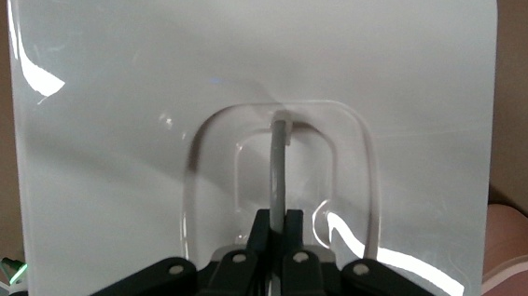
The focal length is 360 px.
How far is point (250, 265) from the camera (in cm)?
11.5
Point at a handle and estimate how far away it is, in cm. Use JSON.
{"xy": [277, 168], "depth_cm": 15.4}
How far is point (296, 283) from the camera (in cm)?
10.0
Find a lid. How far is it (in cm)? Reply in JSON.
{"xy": [392, 19], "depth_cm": 17.1}
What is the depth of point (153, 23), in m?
0.159
